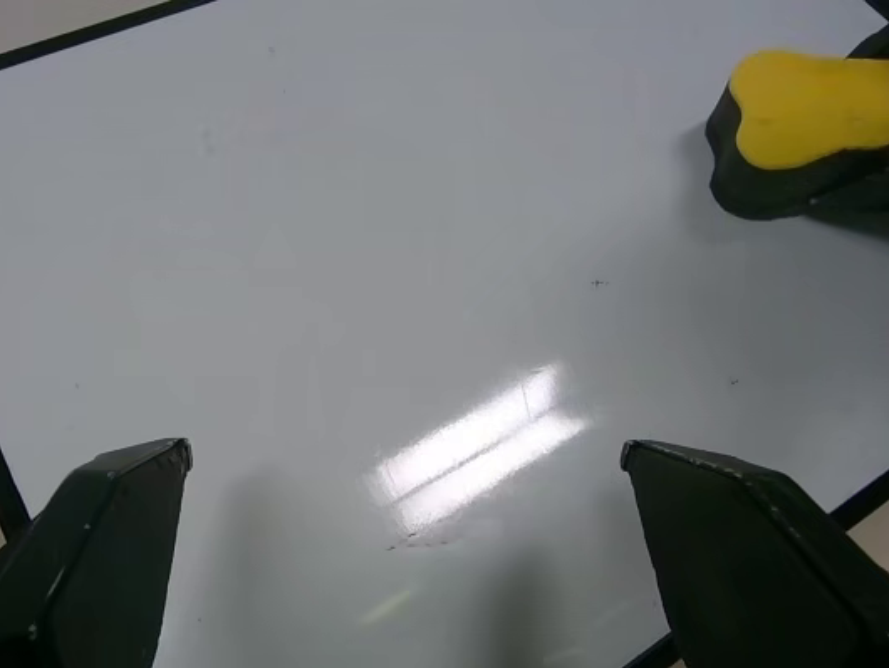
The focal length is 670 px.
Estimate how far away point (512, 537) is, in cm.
13.2
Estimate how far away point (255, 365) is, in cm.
14.3
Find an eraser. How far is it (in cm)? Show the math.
Pixel: (800, 101)
Endpoints: (797, 53), (803, 215)
Size in pixels = √((803 - 797)² + (215 - 53)²) = 162 px
Physical size ≈ 3.9 cm
Distance = focal length × physical size / size in pixels = 670 × 3.9 / 162 = 16.1 cm
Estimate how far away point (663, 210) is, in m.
0.17
